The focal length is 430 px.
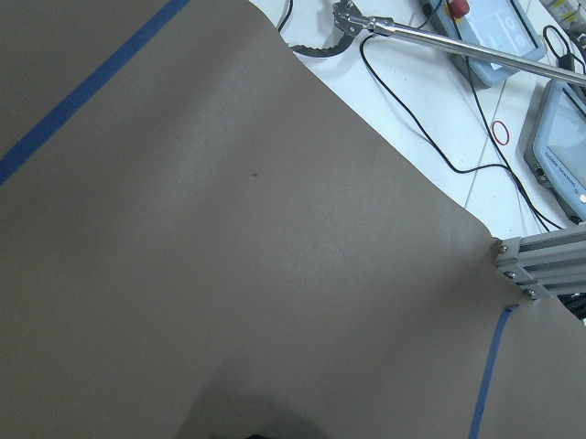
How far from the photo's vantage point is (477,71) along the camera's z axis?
0.639 metres

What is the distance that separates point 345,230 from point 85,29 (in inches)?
9.19

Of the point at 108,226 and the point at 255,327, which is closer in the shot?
the point at 108,226

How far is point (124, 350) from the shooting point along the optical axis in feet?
0.811

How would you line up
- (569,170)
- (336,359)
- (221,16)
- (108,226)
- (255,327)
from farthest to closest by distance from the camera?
(569,170), (221,16), (336,359), (255,327), (108,226)

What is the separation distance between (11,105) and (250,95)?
158 mm

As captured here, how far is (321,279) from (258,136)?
0.119m

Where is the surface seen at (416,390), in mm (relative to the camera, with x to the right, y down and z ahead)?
(98, 136, 341)

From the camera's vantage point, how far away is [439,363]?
1.181 feet

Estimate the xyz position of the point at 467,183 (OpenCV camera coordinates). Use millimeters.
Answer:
(249, -55, 609)

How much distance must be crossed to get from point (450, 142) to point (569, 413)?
1.195 feet

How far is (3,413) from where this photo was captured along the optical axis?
21.3 centimetres

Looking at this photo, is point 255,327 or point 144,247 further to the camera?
point 255,327

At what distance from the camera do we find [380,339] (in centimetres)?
33.6

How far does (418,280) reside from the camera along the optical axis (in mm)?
372

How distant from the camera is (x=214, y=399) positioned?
0.868 ft

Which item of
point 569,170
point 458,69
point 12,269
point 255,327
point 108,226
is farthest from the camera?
point 569,170

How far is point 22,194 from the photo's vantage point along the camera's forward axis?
24.0cm

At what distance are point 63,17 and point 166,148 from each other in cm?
10.5

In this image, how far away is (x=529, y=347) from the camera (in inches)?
16.66

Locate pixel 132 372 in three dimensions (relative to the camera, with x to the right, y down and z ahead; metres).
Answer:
(-0.093, 0.087, 0.246)

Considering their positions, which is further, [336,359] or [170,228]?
[336,359]

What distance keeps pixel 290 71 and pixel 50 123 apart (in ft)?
0.614
